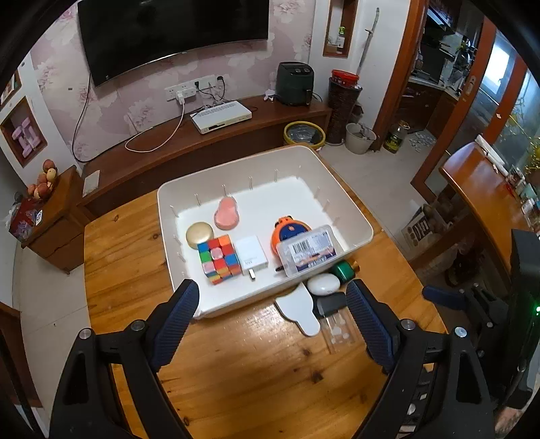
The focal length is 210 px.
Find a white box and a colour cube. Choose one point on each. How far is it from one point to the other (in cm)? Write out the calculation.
White box: pixel (289, 180), depth ~ 46.6 cm
Colour cube: pixel (220, 262), depth ~ 29.9 cm
Offset across the image ~ 19.9 cm
Depth offset = 46.6 - 29.9 = 16.7 cm
Total distance = sqrt(offset across the image**2 + depth offset**2) = sqrt(19.9**2 + 16.7**2) = 26.0 cm
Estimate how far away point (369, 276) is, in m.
0.354
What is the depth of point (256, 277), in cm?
34.4
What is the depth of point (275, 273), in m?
0.349
